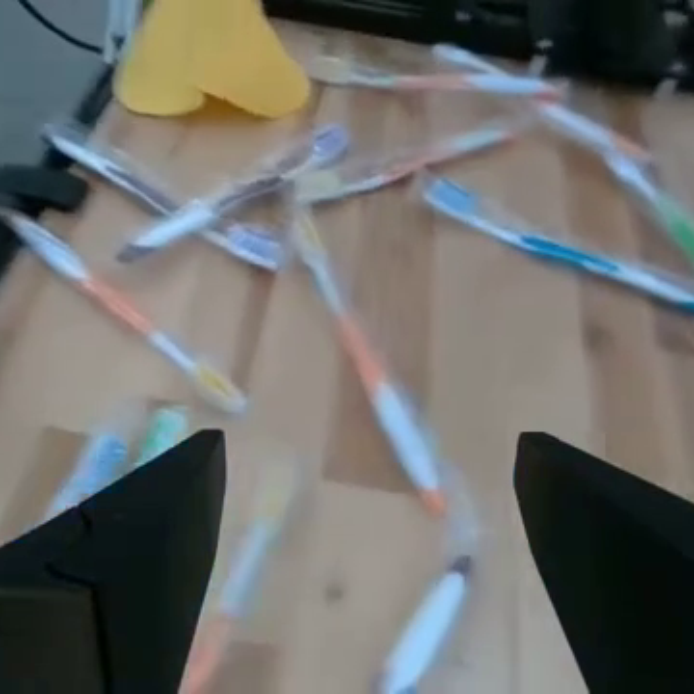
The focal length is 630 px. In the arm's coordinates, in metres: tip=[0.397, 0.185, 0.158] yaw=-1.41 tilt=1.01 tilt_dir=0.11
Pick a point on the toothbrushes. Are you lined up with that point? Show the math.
Toothbrushes: at (398, 425)
Going straight down, the gripper lands at: (303, 658)
Error right in the picture ≈ 0.043 m
Error up in the picture ≈ 0.102 m
Picture right, in the arm's axes = (cos(yaw), sin(yaw)) = (cos(-1.41), sin(-1.41)) = (0.160, -0.987)
Picture up, in the arm's axes = (-sin(yaw), cos(yaw)) = (0.987, 0.160)
Move = error right * picture right + error up * picture up = 0.043 * (0.160, -0.987) + 0.102 * (0.987, 0.160) = (0.108, -0.026) m
Target = tip + move = (0.397, 0.185) + (0.108, -0.026) = (0.505, 0.159) m
Distance to move = sqrt(0.108^2 + (-0.026)^2) = 0.111 m
Lined up (within 0.02 m)? 0.111 >= 0.02, so no
